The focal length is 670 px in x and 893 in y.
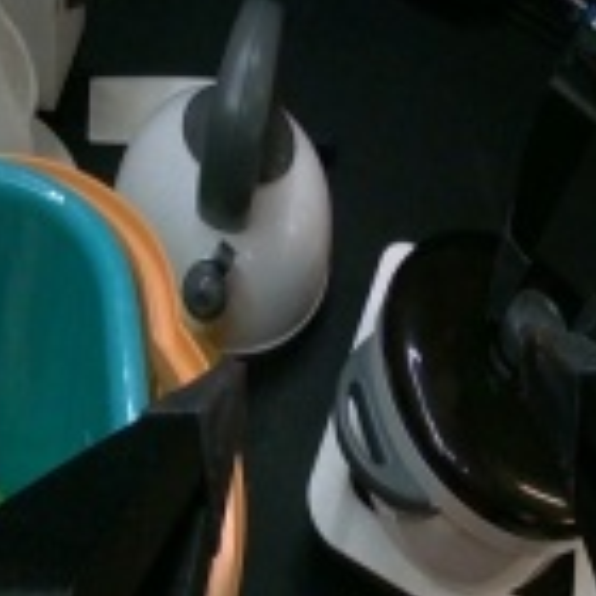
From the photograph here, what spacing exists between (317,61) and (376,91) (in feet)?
0.16

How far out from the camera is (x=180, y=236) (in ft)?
1.03

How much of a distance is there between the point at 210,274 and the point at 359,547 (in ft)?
0.35

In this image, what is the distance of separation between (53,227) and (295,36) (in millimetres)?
328

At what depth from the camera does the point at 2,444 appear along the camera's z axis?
25.3 centimetres

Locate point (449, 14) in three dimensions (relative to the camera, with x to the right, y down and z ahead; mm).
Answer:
(134, -189, 575)

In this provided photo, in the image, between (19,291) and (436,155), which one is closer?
(19,291)

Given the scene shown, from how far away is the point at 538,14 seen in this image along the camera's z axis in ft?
1.99

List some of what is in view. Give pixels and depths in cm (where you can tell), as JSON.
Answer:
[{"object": "white kettle", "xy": [244, 176], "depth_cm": 28.8}, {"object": "pot", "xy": [470, 432]}]

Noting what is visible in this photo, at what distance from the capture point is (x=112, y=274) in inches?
8.14

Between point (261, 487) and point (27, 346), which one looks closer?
point (27, 346)

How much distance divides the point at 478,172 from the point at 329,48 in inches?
5.31

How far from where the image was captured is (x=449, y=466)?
0.750ft

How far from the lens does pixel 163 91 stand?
1.444 ft

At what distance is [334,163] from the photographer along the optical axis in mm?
450

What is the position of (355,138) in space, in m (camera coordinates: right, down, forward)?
(0.041, -0.085, 0.468)

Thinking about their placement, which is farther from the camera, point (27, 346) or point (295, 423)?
point (295, 423)

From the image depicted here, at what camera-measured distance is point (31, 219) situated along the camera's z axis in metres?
0.22
